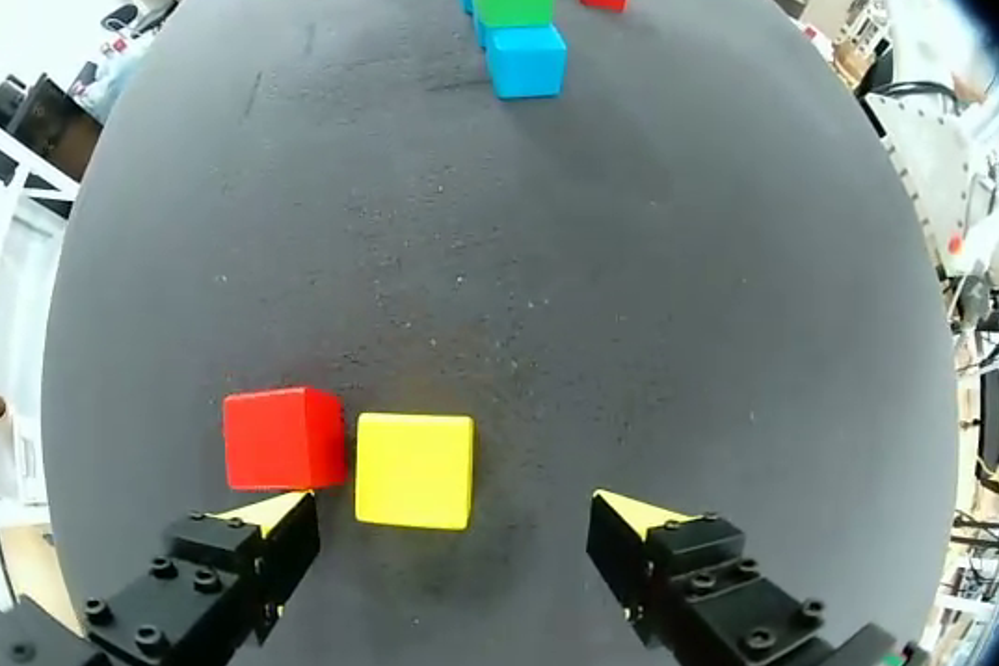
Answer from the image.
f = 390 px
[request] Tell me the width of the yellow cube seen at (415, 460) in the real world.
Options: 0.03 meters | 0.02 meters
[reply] 0.03 meters
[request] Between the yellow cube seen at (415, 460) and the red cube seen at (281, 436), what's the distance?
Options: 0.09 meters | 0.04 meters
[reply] 0.04 meters
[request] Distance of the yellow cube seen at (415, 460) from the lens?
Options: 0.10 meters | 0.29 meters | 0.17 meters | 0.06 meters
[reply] 0.10 meters
